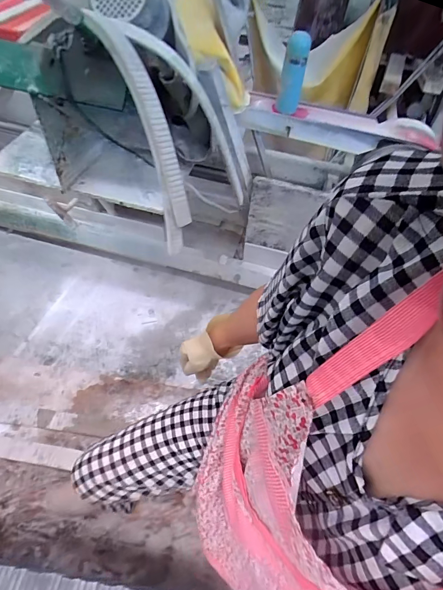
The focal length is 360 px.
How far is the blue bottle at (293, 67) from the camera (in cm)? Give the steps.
Endpoints: (302, 30), (285, 114)
True size ~ 25.5 cm
Size in pixels = sqrt((302 - 285)**2 + (114 - 30)**2) = 86 px
Depth = focal length * true size / size in pixels = 360 * 25.5 / 86 = 106.7 cm
